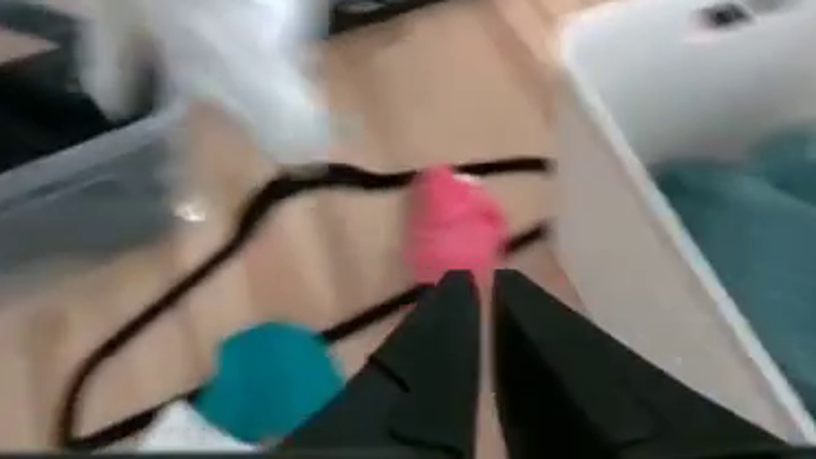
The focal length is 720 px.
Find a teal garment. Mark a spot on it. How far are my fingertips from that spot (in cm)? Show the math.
Where the fingertips would meet: at (501, 304), depth: about 10.9 cm
Teal garment: at (274, 385), depth: about 49.1 cm
Forward = object depth - fingertip depth = 49.1 - 10.9 = 38.2 cm
Right of the fingertips: about -11.9 cm
Down from the fingertips: about 12.0 cm
Total distance = sqrt(forward^2 + right^2 + down^2) = sqrt(38.2^2 + (-11.9)^2 + 12.0^2) = 41.8 cm
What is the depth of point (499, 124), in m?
0.631
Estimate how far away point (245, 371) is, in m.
0.494
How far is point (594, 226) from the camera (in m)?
0.440
